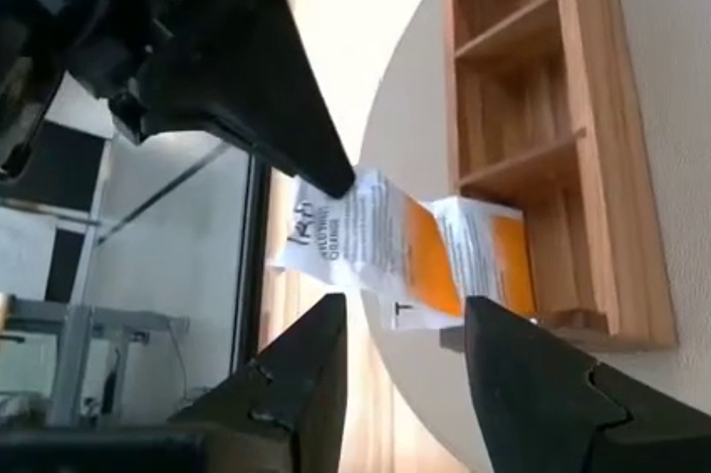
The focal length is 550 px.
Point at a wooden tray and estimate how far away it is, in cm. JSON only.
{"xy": [549, 158], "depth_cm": 24.0}
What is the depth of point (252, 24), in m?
0.175
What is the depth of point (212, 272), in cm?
266.2
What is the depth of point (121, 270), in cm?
374.1
